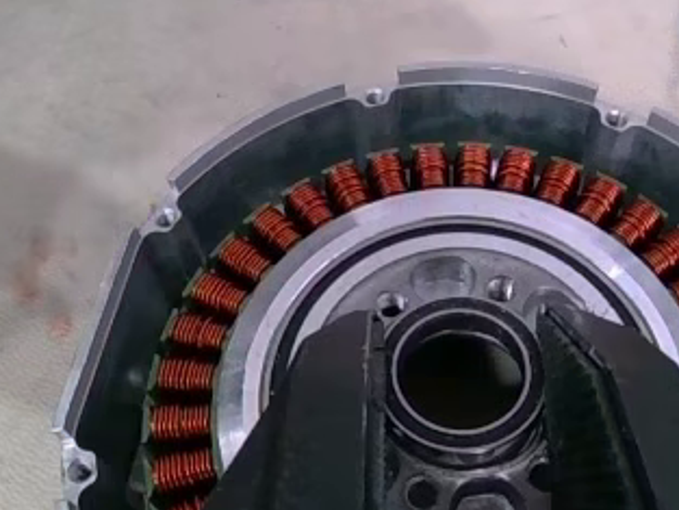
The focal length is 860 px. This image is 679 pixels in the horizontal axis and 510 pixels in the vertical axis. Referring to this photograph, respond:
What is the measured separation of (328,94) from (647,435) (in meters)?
0.073

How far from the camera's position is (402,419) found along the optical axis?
0.100m

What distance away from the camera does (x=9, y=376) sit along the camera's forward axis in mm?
139

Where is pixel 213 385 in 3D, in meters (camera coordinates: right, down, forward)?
(-0.016, 0.016, 0.108)

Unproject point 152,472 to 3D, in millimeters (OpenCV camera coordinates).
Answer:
(-22, 26, 104)

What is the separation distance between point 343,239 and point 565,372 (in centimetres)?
3.8

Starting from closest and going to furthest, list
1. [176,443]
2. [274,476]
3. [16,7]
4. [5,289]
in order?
[274,476], [176,443], [5,289], [16,7]

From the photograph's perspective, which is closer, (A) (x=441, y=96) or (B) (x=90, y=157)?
(A) (x=441, y=96)

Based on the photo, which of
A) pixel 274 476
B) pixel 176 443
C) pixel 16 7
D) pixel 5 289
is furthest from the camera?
pixel 16 7

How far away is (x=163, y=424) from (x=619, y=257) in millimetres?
62

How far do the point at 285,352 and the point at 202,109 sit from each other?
0.073 m

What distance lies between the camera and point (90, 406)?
103mm

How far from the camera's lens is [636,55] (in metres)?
0.164

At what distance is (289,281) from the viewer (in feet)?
0.369

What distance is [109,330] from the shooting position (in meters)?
0.107

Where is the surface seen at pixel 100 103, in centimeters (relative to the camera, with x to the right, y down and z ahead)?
(-4.6, -2.9, 16.8)

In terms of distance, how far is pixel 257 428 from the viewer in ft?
0.243

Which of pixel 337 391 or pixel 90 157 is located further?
pixel 90 157

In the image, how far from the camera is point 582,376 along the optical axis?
8.1 cm

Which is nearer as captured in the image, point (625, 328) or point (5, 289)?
point (625, 328)

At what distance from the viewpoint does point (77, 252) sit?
150 mm

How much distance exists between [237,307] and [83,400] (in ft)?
0.075

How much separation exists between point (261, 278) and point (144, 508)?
0.033 metres
